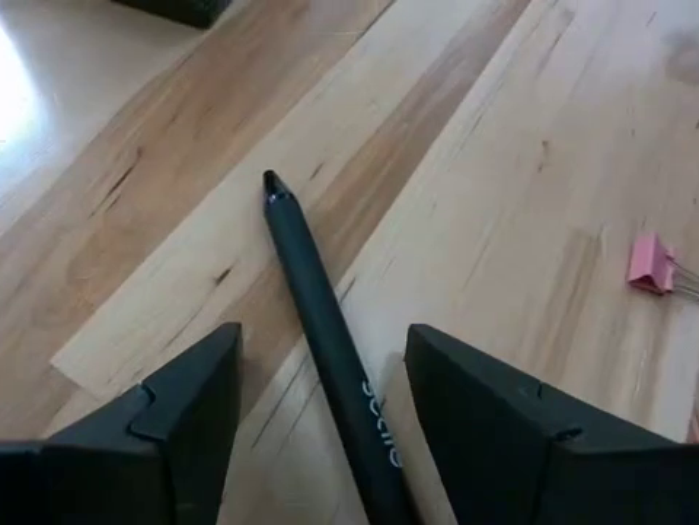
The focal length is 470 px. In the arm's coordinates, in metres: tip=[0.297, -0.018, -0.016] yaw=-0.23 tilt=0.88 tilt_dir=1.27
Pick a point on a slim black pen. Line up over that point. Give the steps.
Slim black pen: pixel (322, 312)
Spot straight below the gripper: (332, 348)
Error right in the picture ≈ -0.002 m
Error up in the picture ≈ 0.008 m
Picture right, in the arm's axes = (cos(yaw), sin(yaw)) = (cos(-0.23), sin(-0.23)) = (0.974, -0.228)
Picture up, in the arm's axes = (-sin(yaw), cos(yaw)) = (0.228, 0.974)
Move = error right × picture right + error up × picture up = -0.002 × (0.974, -0.228) + 0.008 × (0.228, 0.974) = (0.000, 0.008) m
New position = tip + move = (0.297, -0.018) + (0.000, 0.008) = (0.297, -0.010) m
Distance to move = √(0.000² + 0.008²) = 0.008 m
Lined up before the move (within 0.02 m)? 0.008 < 0.02, so yes
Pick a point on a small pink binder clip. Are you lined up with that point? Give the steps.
Small pink binder clip: pixel (653, 266)
Spot straight below the gripper: (332, 348)
Error right in the picture ≈ 0.093 m
Error up in the picture ≈ 0.027 m
Picture right, in the arm's axes = (cos(yaw), sin(yaw)) = (cos(-0.23), sin(-0.23)) = (0.974, -0.228)
Picture up, in the arm's axes = (-sin(yaw), cos(yaw)) = (0.228, 0.974)
Move = error right × picture right + error up × picture up = 0.093 × (0.974, -0.228) + 0.027 × (0.228, 0.974) = (0.097, 0.005) m
New position = tip + move = (0.297, -0.018) + (0.097, 0.005) = (0.394, -0.013) m
Distance to move = √(0.097² + 0.005²) = 0.097 m
Lined up (within 0.02 m)? 0.097 ≥ 0.02, so no
